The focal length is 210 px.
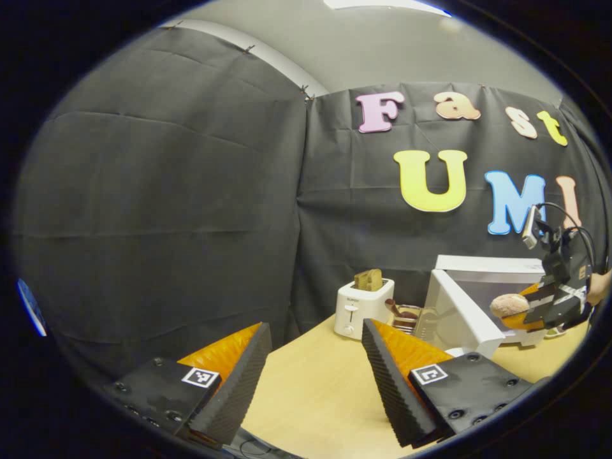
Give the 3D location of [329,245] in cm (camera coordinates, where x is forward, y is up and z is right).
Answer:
(100.7, -8.8, 11.6)

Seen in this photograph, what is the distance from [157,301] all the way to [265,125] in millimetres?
978

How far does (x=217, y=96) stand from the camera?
0.650m

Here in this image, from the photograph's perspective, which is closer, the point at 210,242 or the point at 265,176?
the point at 210,242

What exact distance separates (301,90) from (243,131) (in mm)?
798

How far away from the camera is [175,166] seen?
56.2 cm

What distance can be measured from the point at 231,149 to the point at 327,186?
51.7 cm

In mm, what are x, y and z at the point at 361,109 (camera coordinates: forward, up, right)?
(993, 824, 326)

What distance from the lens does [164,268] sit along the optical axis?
1.758 ft

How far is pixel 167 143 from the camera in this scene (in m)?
0.522

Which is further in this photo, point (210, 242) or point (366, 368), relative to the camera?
point (210, 242)

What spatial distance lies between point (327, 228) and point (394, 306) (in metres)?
0.614

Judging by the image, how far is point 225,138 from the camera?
714 millimetres

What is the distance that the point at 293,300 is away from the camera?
1045 mm

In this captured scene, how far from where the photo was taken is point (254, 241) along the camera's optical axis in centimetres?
83.2

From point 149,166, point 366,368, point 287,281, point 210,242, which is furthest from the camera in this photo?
point 287,281

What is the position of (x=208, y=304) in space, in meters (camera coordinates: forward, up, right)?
(0.648, -0.313, -0.367)

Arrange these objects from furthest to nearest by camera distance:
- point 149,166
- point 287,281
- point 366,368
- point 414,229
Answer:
point 287,281
point 414,229
point 149,166
point 366,368

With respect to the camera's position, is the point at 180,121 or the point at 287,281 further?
the point at 287,281

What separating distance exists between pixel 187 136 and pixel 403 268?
1.082 meters

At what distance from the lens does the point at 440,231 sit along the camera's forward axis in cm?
75.5

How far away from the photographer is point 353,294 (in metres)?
0.536

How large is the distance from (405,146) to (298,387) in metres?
1.139
